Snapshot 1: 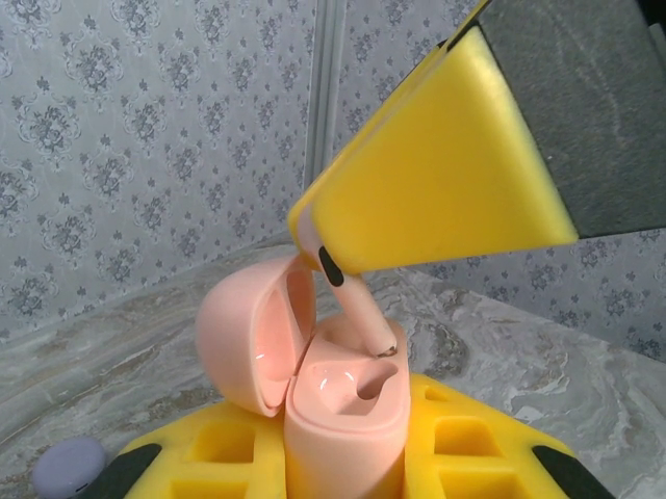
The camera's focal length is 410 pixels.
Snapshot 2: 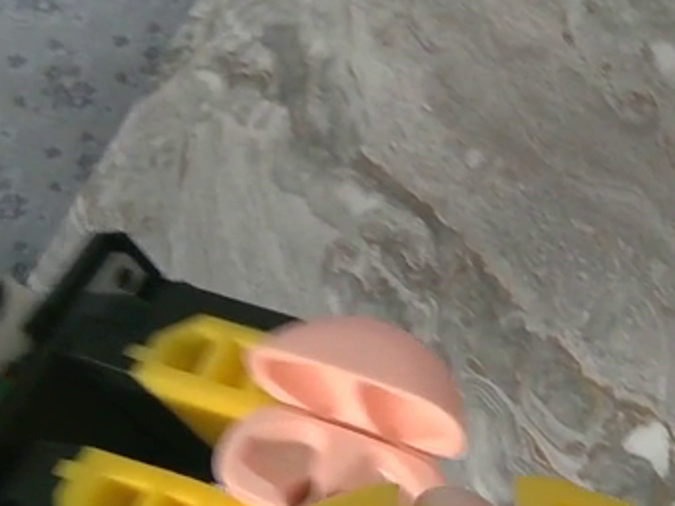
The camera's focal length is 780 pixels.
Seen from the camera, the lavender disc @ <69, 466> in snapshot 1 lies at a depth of 0.319 m.
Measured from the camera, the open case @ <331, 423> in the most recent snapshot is 0.160 m away.
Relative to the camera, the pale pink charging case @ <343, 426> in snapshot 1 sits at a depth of 0.059 m.
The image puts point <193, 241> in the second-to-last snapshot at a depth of 0.675 m.
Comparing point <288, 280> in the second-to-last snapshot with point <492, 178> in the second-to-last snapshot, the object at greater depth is point <288, 280> in the second-to-last snapshot.
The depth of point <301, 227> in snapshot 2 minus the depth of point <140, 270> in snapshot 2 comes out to 0.271 m.
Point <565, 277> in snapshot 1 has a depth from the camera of 0.670 m.
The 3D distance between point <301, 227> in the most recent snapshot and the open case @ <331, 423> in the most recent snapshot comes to 0.338 m.
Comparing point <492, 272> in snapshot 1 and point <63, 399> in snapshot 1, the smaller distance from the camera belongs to point <63, 399> in snapshot 1.
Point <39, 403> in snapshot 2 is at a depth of 0.186 m.
